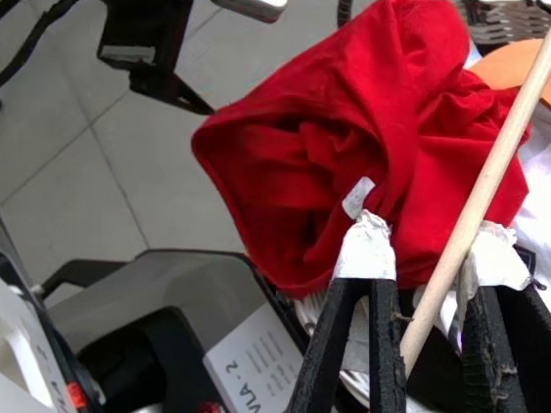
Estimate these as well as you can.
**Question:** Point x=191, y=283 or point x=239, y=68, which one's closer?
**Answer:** point x=191, y=283

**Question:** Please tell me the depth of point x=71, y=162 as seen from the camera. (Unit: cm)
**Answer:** 131.0 centimeters

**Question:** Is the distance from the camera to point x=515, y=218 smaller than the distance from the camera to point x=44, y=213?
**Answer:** yes

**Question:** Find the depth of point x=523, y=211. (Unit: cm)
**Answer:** 45.6 centimeters

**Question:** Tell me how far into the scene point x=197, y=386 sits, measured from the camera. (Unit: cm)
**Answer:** 69.5 centimeters

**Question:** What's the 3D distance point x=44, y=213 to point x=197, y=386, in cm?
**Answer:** 73.3 centimeters

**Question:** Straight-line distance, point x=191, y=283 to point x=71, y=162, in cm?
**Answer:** 67.1 centimeters

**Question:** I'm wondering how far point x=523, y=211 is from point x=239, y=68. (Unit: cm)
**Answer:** 77.6 centimeters

